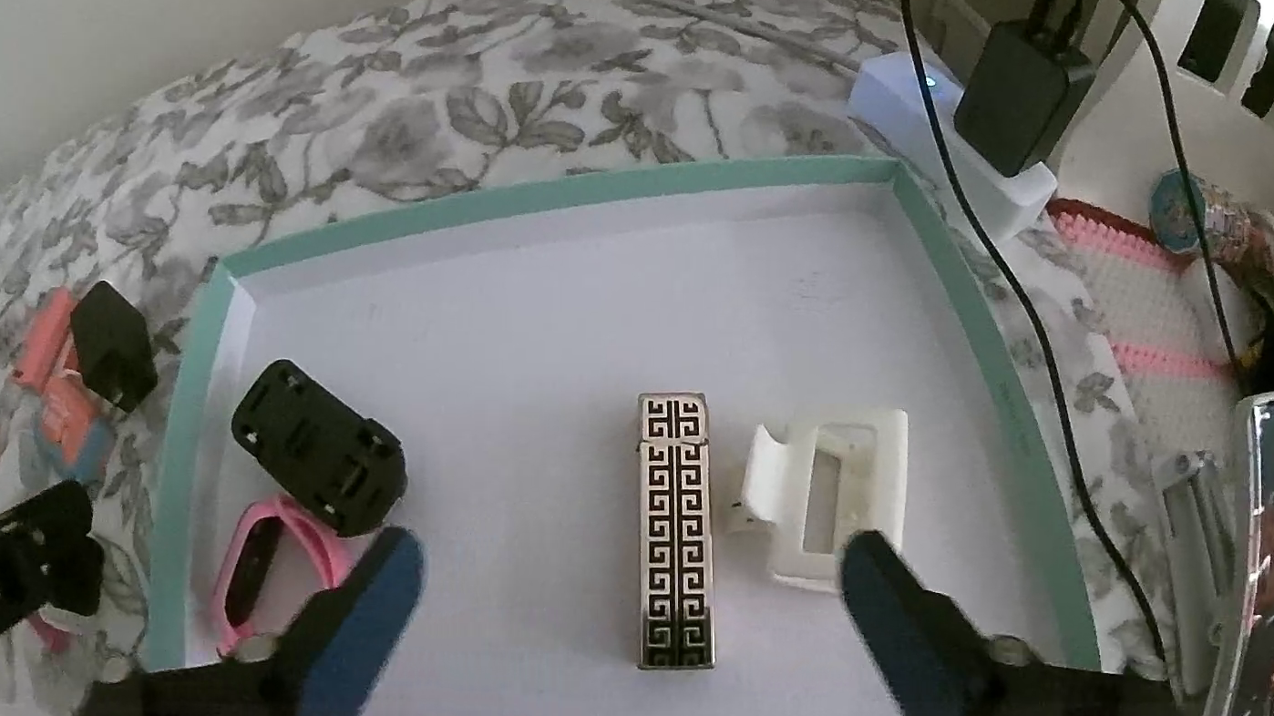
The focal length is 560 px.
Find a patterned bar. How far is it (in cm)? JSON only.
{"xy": [673, 422], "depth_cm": 16.1}
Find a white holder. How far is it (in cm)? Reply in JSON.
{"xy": [867, 442], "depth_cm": 14.4}
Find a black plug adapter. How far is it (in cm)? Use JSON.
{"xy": [1028, 84], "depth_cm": 16.0}
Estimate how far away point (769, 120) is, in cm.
25.1
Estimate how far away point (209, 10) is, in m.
0.33
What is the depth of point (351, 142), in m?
0.26
